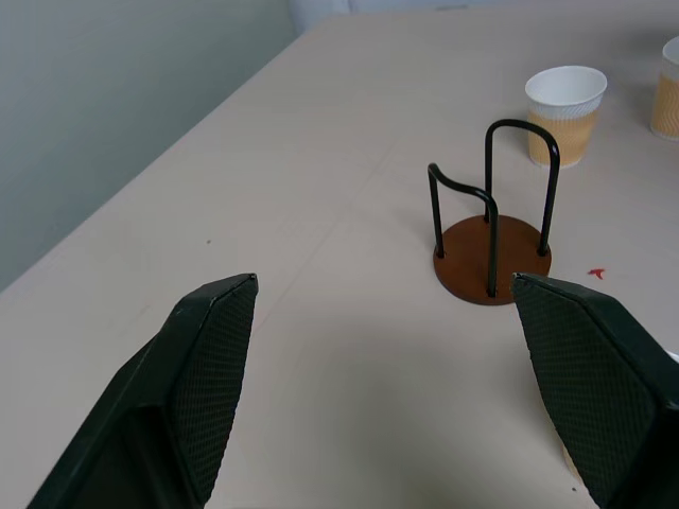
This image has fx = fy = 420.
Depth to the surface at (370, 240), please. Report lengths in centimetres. around 43.5 centimetres
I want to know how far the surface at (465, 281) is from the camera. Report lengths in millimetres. around 367 millimetres
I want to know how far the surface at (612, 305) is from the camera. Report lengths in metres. around 0.074 metres
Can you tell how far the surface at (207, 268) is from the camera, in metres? around 0.471 metres
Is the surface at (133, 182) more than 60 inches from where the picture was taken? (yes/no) no
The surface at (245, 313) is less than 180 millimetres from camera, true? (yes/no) yes
